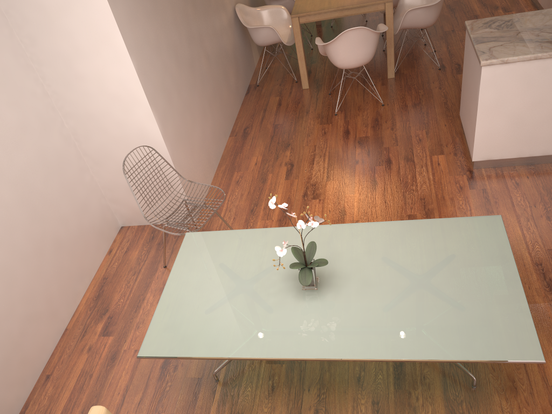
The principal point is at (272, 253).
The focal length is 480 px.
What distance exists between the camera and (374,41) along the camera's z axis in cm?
442

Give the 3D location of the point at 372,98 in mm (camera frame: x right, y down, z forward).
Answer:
(1050, -1615, 4980)

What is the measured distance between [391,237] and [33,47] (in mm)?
2623

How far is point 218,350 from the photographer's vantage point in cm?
233

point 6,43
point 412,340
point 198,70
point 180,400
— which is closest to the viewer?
point 412,340

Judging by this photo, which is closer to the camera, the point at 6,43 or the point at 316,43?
the point at 6,43

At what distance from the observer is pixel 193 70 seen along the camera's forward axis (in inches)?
163

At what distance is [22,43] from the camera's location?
3.13 m

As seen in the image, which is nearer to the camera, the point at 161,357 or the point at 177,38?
the point at 161,357

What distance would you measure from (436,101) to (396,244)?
2704 mm

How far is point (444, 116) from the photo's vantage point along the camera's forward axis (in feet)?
14.6

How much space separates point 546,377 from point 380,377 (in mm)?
850

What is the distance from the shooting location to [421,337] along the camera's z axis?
2.16 m

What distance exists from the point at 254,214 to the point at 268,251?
1.25 meters

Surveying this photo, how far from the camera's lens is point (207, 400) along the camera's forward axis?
9.14ft

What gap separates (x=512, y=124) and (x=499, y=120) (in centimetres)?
11

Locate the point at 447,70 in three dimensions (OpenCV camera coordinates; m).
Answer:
(1.88, -1.95, 5.09)

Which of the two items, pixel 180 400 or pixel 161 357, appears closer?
pixel 161 357

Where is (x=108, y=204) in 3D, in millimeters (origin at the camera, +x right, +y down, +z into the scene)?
(-1394, -417, 4035)

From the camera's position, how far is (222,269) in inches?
108

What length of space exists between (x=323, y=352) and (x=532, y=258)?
5.68ft

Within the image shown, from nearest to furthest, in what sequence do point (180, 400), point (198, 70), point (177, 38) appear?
point (180, 400)
point (177, 38)
point (198, 70)

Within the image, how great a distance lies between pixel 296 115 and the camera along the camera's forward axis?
5.06 meters
